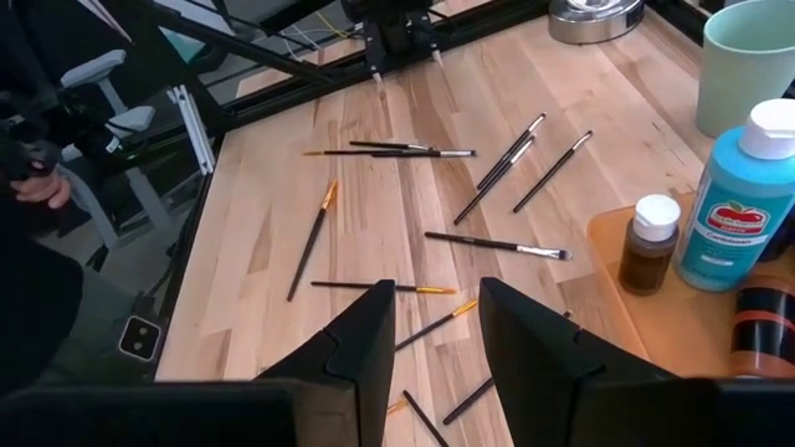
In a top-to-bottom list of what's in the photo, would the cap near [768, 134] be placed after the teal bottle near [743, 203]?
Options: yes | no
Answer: no
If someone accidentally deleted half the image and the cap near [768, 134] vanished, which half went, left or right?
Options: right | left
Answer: right
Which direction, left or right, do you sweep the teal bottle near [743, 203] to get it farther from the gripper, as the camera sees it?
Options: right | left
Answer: right
